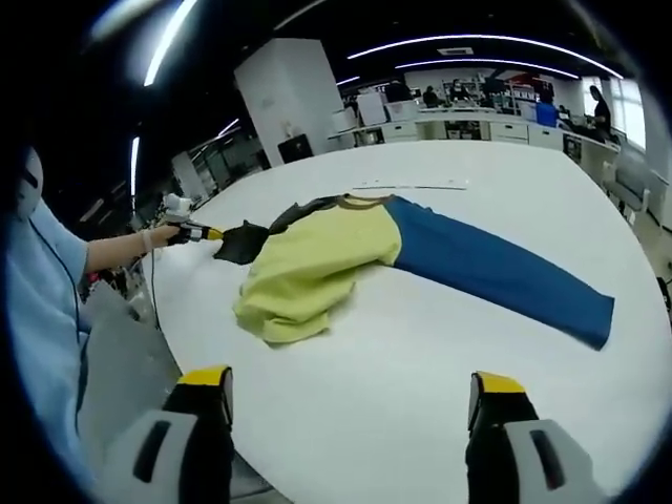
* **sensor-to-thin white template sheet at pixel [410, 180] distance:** 20.5 inches
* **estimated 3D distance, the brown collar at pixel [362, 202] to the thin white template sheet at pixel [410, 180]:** 6.3 inches
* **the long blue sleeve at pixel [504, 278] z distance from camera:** 8.4 inches
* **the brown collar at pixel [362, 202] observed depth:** 18.4 inches
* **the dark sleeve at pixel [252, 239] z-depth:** 18.6 inches
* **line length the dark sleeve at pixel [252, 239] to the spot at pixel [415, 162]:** 21.5 inches
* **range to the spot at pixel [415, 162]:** 25.1 inches
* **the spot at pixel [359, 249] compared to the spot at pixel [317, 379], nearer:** the spot at pixel [317, 379]
